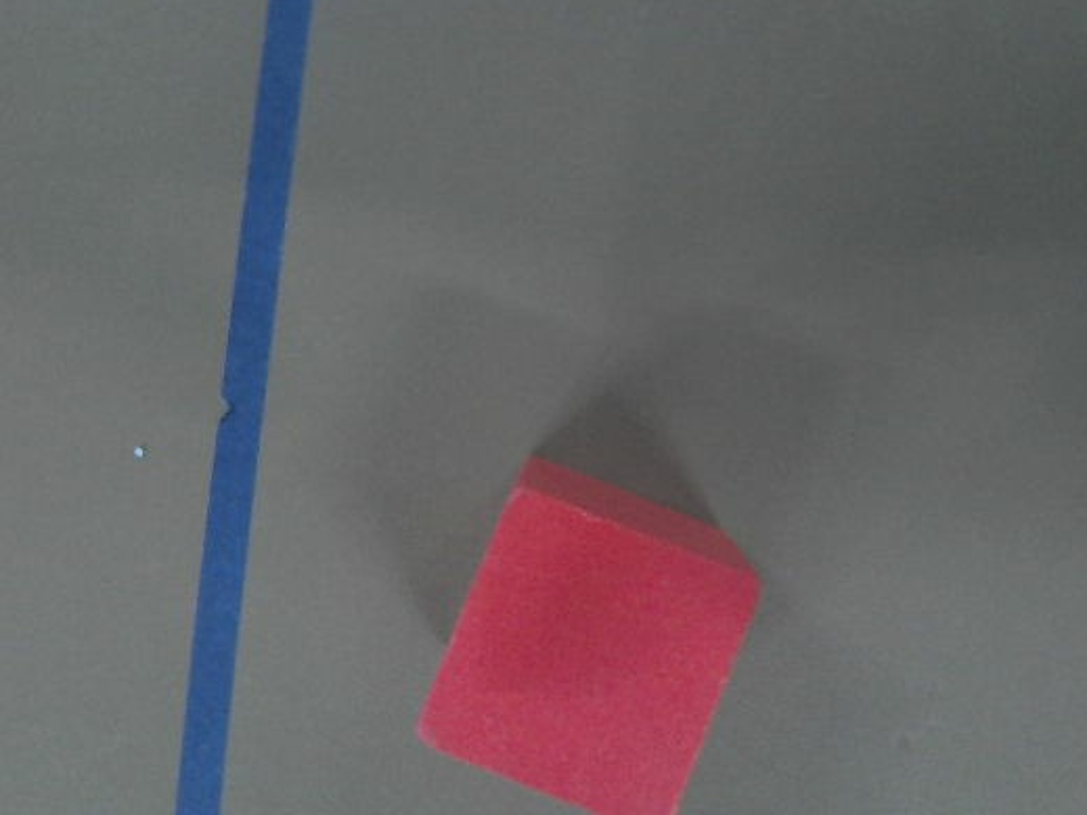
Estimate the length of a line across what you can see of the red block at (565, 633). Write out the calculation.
Real span ≈ 5.0 cm
Endpoints: (470, 596), (720, 695)
Span in the image = √((720 - 470)² + (695 - 596)²) = 269 px
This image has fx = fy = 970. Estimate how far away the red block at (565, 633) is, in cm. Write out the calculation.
Depth = focal length · real span / span in the image = 970 · 5.0 / 269 = 18.0 cm
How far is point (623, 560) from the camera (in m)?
0.182
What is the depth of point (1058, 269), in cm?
23.2
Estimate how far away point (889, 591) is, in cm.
22.9
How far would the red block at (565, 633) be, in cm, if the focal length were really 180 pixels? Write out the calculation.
Depth = focal length · real span / span in the image = 180 · 5.0 / 269 = 3.3 cm
